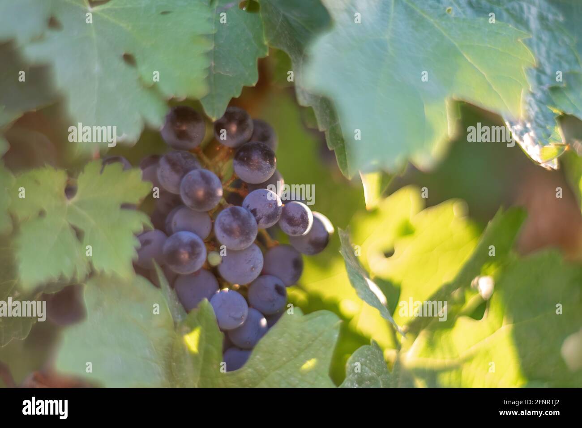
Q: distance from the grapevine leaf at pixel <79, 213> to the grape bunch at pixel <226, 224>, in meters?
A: 0.047 metres
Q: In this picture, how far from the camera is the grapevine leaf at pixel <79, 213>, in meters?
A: 0.253 metres
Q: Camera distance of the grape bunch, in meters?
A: 0.269 metres
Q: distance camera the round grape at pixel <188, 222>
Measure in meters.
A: 0.274 metres
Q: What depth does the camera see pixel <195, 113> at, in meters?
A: 0.270 metres
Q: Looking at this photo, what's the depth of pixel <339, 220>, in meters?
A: 0.318 metres
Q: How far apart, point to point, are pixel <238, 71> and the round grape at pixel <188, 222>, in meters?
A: 0.053 metres
